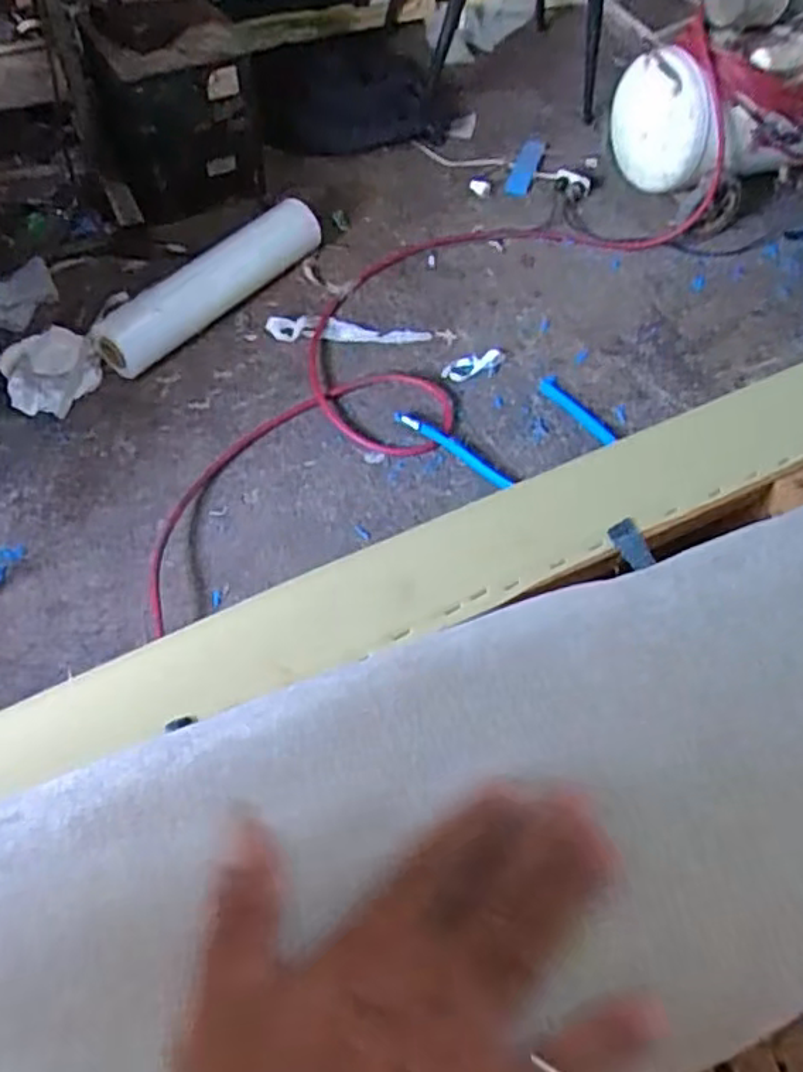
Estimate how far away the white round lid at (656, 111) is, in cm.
161.7
